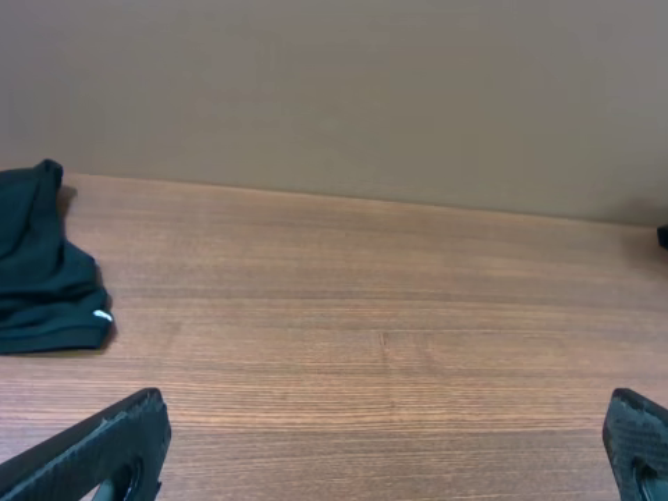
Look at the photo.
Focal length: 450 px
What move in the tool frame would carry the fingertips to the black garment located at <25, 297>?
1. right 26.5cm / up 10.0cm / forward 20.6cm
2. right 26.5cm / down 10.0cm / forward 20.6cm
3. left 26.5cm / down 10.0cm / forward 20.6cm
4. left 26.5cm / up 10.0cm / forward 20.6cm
3
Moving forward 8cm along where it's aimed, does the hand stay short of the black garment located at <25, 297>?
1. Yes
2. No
1
